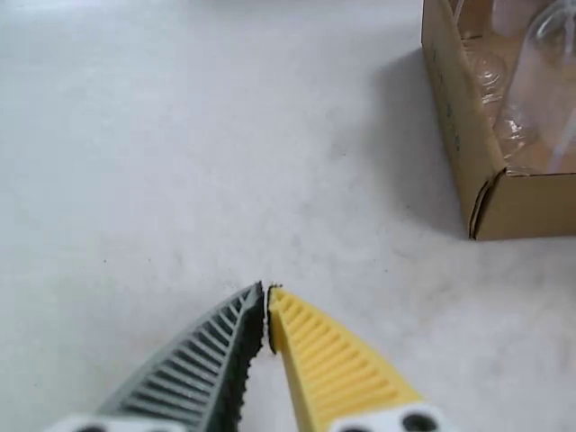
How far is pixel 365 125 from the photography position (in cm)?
25.8

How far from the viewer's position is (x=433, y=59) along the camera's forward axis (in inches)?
10.23

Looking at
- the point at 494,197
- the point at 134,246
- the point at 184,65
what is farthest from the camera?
the point at 184,65

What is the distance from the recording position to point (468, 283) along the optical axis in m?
0.192

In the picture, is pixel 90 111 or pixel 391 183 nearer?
pixel 391 183

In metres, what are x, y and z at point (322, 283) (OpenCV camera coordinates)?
(0.017, 0.034, 0.205)

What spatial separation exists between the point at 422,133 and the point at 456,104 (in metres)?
0.033

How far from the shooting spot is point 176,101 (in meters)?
0.308

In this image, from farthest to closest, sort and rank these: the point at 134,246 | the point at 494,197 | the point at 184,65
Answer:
the point at 184,65, the point at 134,246, the point at 494,197

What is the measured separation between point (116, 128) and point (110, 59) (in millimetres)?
92

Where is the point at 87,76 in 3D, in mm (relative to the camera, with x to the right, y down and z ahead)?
(-172, -120, 348)

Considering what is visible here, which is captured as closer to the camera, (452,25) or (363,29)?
(452,25)

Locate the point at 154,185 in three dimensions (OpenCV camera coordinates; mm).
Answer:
(-88, -20, 265)

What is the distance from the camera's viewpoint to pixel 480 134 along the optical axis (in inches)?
7.11

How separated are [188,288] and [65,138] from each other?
175mm

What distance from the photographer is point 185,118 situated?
29.5cm

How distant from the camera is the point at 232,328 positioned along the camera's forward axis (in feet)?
0.362

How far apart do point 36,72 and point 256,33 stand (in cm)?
20.2

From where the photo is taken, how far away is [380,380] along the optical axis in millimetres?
91

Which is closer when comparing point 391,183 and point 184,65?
point 391,183

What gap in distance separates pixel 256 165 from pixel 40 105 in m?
0.209

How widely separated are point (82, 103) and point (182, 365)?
0.987 feet

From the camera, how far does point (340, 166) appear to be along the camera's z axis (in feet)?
0.801
